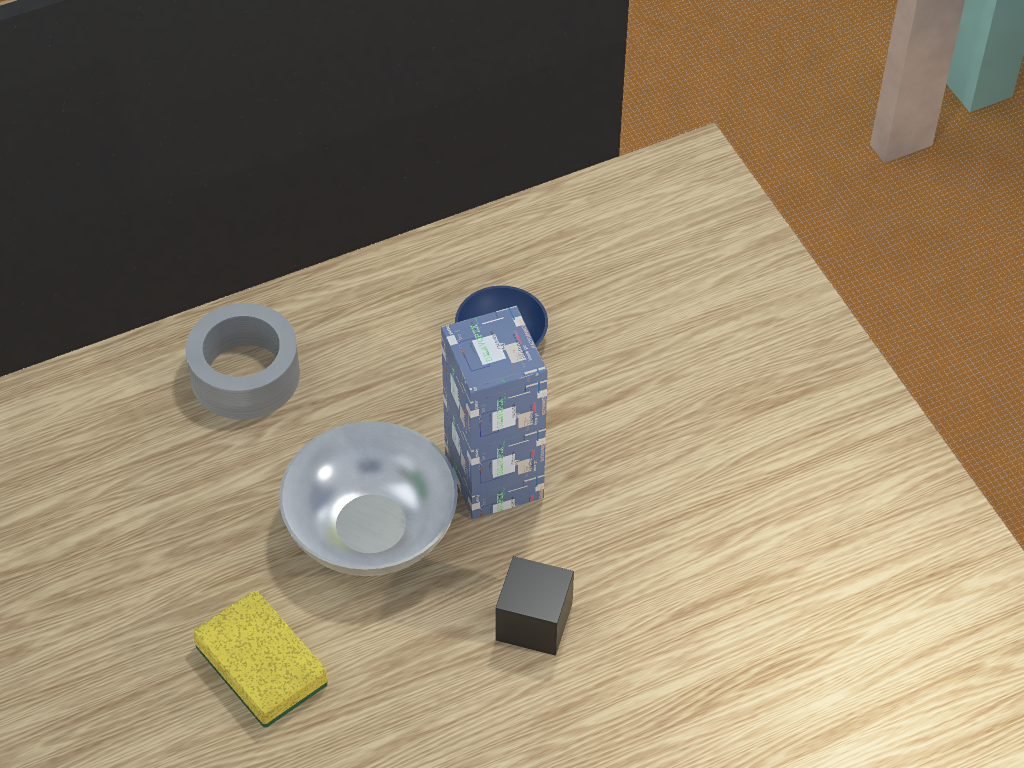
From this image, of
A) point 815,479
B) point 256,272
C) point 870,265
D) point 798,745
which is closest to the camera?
point 798,745

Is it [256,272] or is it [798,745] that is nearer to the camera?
[798,745]

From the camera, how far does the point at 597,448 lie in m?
2.229

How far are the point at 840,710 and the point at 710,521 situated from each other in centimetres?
23.0

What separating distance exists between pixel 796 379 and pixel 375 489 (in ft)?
1.440

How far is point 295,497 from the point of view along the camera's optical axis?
84.89 inches

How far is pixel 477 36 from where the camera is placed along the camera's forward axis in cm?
255.6

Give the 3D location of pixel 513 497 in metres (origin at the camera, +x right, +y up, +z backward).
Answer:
(0.001, -0.108, -2.173)

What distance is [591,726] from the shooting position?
2.047 m

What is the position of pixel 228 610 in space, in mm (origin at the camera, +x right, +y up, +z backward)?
(-260, -207, -2084)

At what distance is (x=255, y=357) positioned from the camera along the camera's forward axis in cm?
229.4

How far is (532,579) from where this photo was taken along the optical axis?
2071mm

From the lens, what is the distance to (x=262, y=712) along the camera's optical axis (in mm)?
2022

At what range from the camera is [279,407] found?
2.255 meters

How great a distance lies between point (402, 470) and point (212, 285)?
22.77 inches

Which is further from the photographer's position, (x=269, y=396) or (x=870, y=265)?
(x=870, y=265)

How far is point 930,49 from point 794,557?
159.7 centimetres

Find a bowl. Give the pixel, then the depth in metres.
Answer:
[368,497], 2.188 metres
